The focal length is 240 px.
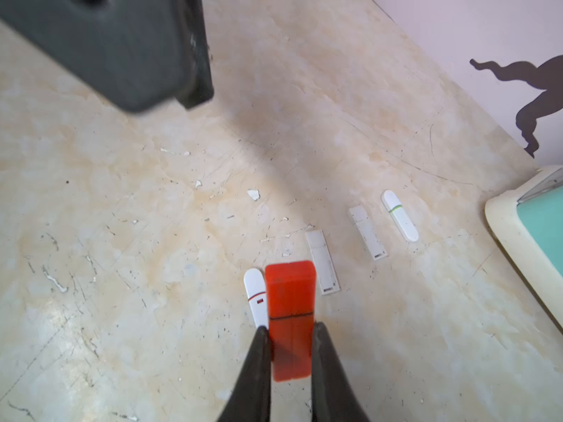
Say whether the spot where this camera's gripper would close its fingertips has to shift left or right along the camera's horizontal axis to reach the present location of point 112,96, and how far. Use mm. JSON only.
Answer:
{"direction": "left", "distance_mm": 37}

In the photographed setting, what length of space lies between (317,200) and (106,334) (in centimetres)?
20.7

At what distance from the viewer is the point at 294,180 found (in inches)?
10.29

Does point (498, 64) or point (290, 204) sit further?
point (498, 64)

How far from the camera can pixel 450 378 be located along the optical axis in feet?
0.704

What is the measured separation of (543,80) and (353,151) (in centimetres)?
34.5

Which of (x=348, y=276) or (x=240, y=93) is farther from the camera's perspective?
(x=240, y=93)

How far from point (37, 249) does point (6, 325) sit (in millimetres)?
49

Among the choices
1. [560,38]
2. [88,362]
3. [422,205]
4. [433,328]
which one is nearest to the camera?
[88,362]

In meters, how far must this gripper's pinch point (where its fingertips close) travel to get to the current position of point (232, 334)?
0.114

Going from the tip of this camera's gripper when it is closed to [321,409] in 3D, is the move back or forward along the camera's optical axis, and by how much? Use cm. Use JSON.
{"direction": "back", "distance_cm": 3.7}

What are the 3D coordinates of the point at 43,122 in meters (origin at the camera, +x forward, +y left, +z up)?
(0.228, 0.225, 0.079)

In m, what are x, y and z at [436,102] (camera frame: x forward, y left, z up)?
(0.379, -0.257, 0.168)

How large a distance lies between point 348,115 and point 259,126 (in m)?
0.128

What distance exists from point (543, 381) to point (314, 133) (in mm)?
335

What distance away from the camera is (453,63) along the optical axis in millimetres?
424

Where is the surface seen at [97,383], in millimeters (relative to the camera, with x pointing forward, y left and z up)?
(166, 123, -107)

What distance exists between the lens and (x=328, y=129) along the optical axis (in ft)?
0.991

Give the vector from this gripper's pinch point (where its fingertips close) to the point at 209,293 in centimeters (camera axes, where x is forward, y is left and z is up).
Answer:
(10.4, 6.3, -1.6)

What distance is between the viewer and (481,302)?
25.1cm

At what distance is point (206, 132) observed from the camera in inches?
10.30

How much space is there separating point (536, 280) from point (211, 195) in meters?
0.353

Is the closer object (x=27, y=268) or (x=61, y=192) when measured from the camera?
(x=27, y=268)

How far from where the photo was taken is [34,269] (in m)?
0.182

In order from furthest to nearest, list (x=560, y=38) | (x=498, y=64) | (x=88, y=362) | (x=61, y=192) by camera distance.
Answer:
(x=498, y=64) > (x=560, y=38) > (x=61, y=192) > (x=88, y=362)

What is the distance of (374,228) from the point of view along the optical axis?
25.9 centimetres

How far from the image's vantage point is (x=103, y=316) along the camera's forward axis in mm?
180
